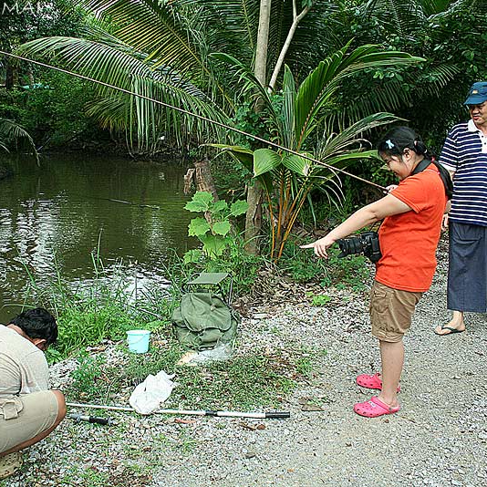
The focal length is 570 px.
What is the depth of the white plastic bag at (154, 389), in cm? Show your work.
Opposite edges: (173, 374), (140, 414)
Real size ≈ 30.5 cm
Apparent size = √((173 − 140)² + (414 − 374)²) = 52 px
Depth = focal length × real size ÷ apparent size = 570 × 30.5 ÷ 52 = 334.3 cm
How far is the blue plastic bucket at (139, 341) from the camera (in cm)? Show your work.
Opposite edges: (138, 329), (138, 354)
Real size ≈ 17.3 cm
Apparent size = 354 − 329 = 25 px
Depth = focal length × real size ÷ apparent size = 570 × 17.3 ÷ 25 = 394.4 cm
